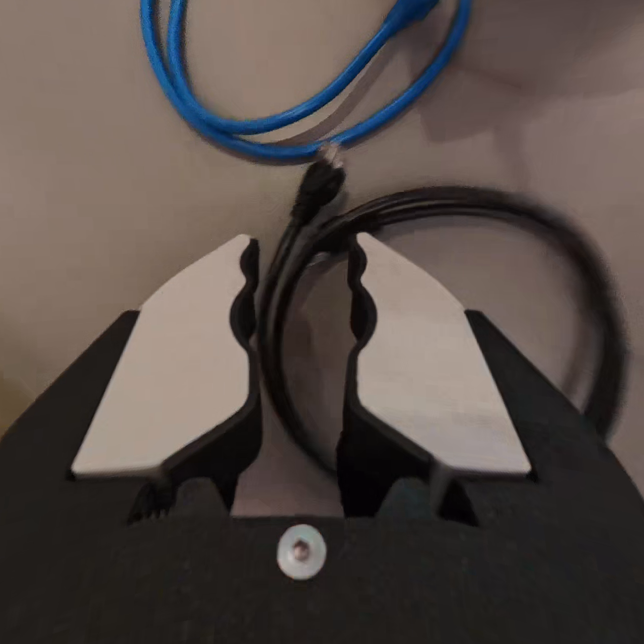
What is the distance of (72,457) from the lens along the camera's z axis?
2.57 inches

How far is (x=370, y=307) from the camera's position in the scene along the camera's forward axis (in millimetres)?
95

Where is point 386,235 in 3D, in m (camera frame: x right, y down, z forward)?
(0.030, -0.043, 0.188)

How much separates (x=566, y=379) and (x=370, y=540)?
0.168 metres

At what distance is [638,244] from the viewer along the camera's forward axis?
18.2cm

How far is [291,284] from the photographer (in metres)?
0.185

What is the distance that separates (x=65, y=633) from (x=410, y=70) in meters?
0.216

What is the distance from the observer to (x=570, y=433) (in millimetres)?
71

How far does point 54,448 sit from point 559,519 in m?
0.076

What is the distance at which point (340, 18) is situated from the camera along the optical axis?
18.1cm

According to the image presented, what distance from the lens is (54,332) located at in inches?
7.80

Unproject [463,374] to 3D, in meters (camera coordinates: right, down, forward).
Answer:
(0.027, 0.009, 0.080)

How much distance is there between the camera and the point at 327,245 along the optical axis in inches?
7.25

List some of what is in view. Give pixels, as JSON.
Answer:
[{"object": "black cord", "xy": [504, 205]}, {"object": "blue cord", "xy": [177, 2]}]
